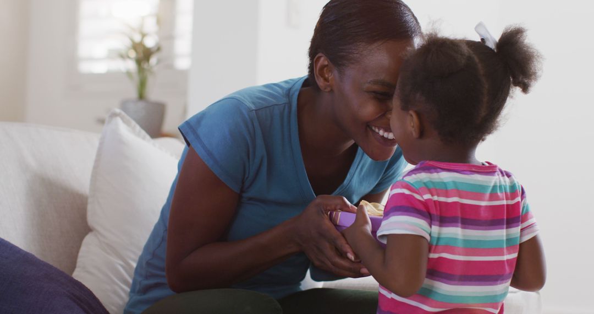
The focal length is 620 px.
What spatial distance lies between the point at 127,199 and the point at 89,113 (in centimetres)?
377

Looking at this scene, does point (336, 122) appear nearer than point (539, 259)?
No

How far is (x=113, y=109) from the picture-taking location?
171cm

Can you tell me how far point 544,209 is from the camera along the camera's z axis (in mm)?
3105

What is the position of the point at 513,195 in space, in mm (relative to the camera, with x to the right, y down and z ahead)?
(349, 62, 1006)

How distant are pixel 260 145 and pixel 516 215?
52 centimetres

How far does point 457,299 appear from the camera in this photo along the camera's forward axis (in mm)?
958

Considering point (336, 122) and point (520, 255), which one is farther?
point (336, 122)

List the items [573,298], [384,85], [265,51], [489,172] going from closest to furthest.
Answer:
[489,172], [384,85], [265,51], [573,298]

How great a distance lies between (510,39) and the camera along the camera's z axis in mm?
1030

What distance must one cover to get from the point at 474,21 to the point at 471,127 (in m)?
2.38

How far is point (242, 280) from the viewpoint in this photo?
1294 millimetres

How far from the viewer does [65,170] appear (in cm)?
157

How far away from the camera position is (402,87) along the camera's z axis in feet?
3.42

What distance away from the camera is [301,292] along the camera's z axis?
1.43m

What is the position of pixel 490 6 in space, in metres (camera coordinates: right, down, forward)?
(1.00, -0.78, 3.23)

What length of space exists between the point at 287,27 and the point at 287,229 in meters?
1.33

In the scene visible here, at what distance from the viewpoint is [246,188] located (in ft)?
4.29

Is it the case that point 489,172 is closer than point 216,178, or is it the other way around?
point 489,172

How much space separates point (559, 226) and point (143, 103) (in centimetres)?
244

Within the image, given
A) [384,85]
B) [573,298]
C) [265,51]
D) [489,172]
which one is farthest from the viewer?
[573,298]

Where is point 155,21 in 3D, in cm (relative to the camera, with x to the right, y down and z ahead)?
(-108, -104, 477)

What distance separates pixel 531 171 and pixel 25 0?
435 centimetres
